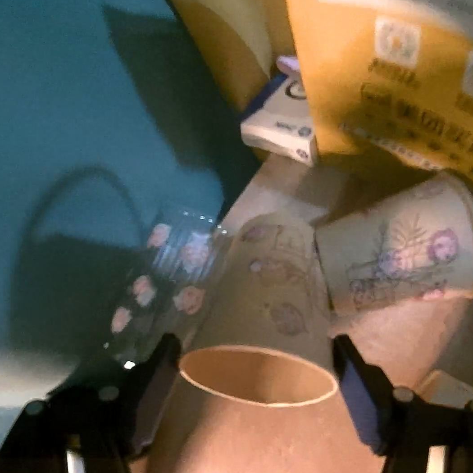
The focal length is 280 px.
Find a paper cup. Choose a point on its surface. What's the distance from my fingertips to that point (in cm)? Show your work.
Where the fingertips would meet: pixel (253, 344), depth ≈ 13.1 cm
Paper cup: pixel (261, 343), depth ≈ 8.5 cm
Ahead = object depth − fingertip depth = 8.5 − 13.1 = -4.6 cm
Right of the fingertips ≈ 0.3 cm
Down from the fingertips ≈ -1.2 cm
Distance = √(ahead² + right² + down²) = √((-4.6)² + 0.3² + (-1.2)²) = 4.8 cm
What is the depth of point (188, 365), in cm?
10.8
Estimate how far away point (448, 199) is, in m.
0.099
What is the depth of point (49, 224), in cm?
9.5
